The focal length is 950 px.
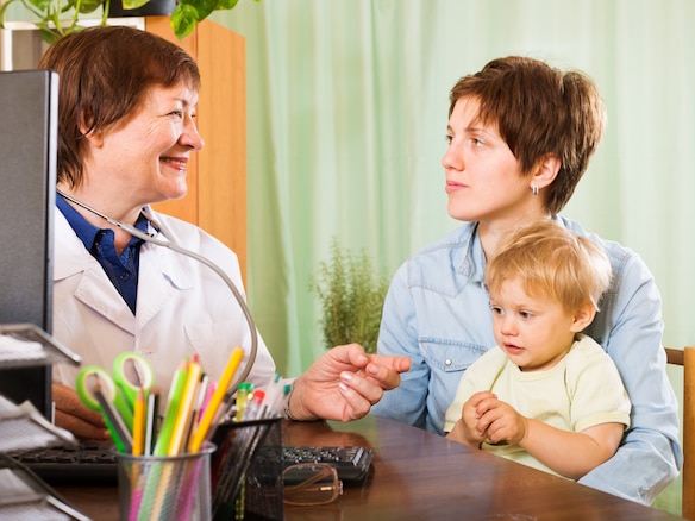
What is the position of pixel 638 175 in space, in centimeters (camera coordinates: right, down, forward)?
(108, -32, 351)

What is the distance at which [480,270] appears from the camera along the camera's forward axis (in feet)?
5.80

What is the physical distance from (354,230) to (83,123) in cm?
213

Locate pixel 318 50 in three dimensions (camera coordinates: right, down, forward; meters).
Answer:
(-0.11, -0.82, 3.69)

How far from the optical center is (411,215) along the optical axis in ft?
12.1

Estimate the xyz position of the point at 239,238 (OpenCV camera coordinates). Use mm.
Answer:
(-372, -76, 3269)

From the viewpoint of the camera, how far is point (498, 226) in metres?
1.80

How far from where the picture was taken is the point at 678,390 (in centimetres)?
347

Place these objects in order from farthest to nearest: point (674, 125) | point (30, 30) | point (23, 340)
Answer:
1. point (674, 125)
2. point (30, 30)
3. point (23, 340)

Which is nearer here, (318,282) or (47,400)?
(47,400)

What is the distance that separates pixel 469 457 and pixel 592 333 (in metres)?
0.65

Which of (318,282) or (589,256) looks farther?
(318,282)

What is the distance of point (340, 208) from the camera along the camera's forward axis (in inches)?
148

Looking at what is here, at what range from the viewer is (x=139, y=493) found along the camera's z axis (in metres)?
0.65

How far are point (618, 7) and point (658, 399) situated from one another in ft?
7.72

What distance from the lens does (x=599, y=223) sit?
3569 millimetres

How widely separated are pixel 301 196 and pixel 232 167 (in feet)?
1.98

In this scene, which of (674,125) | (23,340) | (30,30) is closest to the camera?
(23,340)

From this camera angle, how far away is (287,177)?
12.3 feet

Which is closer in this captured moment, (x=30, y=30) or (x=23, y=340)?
(x=23, y=340)

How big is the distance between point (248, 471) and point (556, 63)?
302 centimetres

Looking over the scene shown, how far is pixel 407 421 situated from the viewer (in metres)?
1.74

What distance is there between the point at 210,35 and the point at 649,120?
1.63 m
